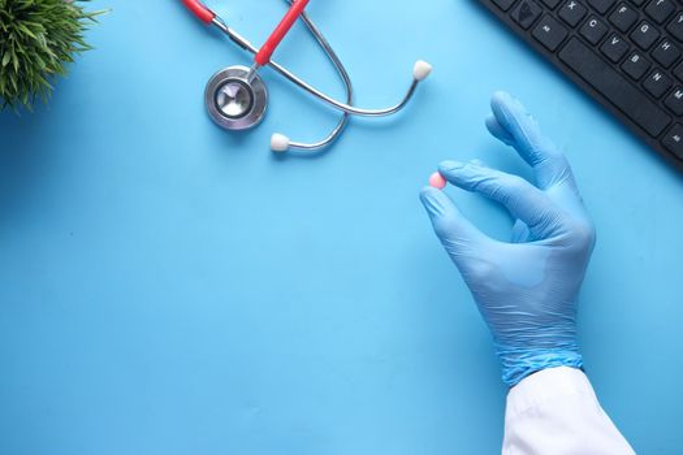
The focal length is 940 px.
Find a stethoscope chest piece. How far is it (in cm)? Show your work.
Position in the image: (236, 98)
Endpoints: (223, 69), (250, 126)
Apparent size = √((250 - 223)² + (126 - 69)²) = 63 px
True size ≈ 4.4 cm
Distance = focal length · true size / apparent size = 940 · 4.4 / 63 = 65.7 cm
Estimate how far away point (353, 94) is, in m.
0.662
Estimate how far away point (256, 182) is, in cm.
66.6
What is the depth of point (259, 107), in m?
0.656
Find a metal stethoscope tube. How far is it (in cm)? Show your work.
Position in the image: (320, 94)
Endpoints: (214, 21), (403, 104)
Apparent size = √((403 - 214)² + (104 - 21)²) = 206 px
True size ≈ 14.0 cm
Distance = focal length · true size / apparent size = 940 · 14.0 / 206 = 63.9 cm
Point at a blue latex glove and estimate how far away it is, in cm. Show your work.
Position in the image: (534, 248)
Endpoints: (500, 92), (539, 368)
Apparent size = √((539 - 500)² + (368 - 92)²) = 279 px
True size ≈ 18.7 cm
Distance = focal length · true size / apparent size = 940 · 18.7 / 279 = 63.0 cm
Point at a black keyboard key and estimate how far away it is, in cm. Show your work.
Position in the image: (614, 87)
Endpoints: (565, 46), (664, 129)
Apparent size = √((664 - 565)² + (129 - 46)²) = 129 px
True size ≈ 8.8 cm
Distance = focal length · true size / apparent size = 940 · 8.8 / 129 = 64.1 cm
